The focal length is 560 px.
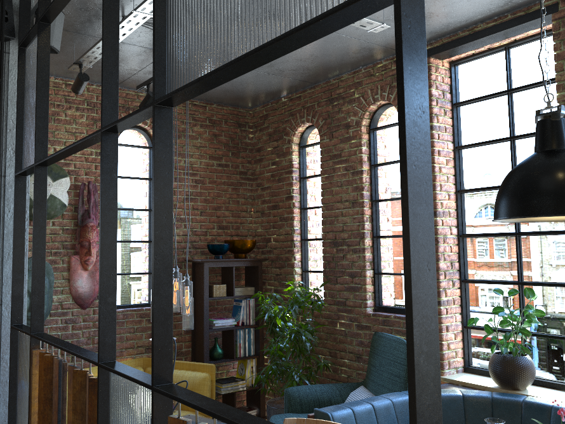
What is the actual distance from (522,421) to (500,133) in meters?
1.97

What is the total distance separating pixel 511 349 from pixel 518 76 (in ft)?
6.26

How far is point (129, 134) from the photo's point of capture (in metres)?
5.38

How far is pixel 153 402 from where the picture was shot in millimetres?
1261

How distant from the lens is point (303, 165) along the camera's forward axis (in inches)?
224

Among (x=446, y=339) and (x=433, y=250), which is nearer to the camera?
(x=433, y=250)

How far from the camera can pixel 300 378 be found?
4654 mm

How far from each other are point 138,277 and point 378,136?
2603 millimetres

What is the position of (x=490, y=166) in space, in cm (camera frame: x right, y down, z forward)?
(153, -34, 429)

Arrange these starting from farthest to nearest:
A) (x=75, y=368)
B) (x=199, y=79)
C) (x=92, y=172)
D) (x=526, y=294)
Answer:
(x=92, y=172)
(x=526, y=294)
(x=75, y=368)
(x=199, y=79)

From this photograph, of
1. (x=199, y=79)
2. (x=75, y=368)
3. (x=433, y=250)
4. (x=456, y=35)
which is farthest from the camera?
(x=456, y=35)

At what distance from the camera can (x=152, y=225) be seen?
4.25 ft

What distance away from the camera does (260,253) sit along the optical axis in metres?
5.96

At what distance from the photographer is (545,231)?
397 centimetres

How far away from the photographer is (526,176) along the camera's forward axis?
2.52m

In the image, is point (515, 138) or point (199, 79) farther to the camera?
point (515, 138)

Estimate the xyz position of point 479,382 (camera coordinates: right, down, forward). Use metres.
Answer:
(1.36, 1.18, 4.04)

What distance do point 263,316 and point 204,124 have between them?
2.08 metres

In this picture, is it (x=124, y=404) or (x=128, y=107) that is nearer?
(x=124, y=404)

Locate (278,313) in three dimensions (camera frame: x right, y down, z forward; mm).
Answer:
(-36, 856, 4755)

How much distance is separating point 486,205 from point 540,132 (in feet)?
5.71

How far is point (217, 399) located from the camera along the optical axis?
223 inches

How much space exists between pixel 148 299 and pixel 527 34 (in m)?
3.90
